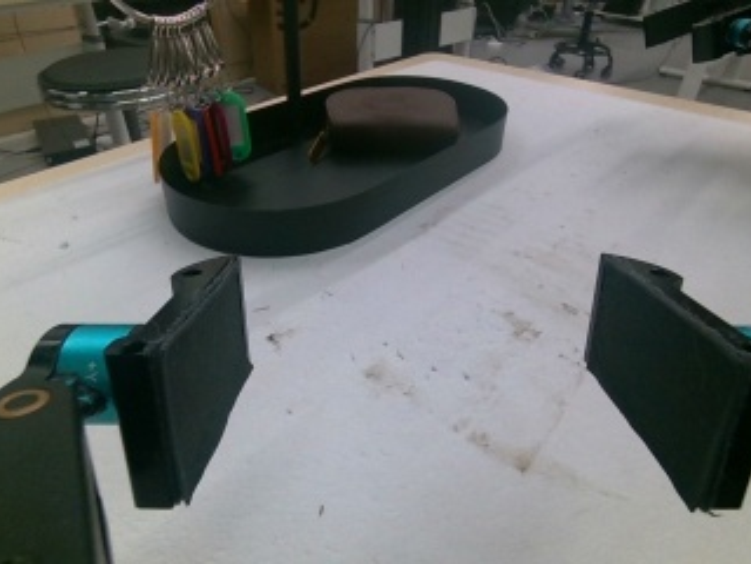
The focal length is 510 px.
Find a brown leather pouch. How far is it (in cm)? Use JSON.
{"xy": [388, 121], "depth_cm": 39.2}
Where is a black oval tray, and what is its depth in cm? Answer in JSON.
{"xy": [261, 215], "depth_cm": 26.9}
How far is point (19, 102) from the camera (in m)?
1.53
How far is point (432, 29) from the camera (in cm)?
135.5
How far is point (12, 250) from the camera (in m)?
0.29
